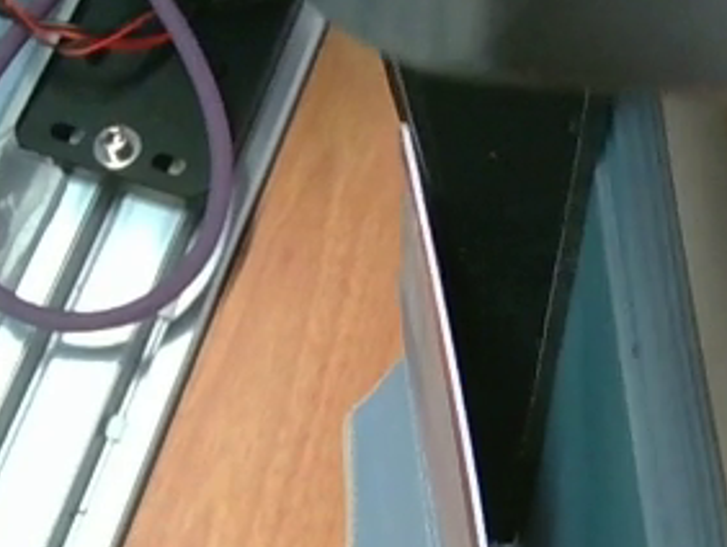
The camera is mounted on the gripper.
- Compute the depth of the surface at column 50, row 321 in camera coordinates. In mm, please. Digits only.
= 330
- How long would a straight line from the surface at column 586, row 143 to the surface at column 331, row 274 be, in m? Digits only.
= 0.258
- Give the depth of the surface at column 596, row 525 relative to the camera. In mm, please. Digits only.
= 91
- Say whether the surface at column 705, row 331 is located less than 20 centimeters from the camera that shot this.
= yep
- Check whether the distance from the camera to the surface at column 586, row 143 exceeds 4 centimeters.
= yep
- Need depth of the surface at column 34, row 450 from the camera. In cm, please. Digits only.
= 32.4
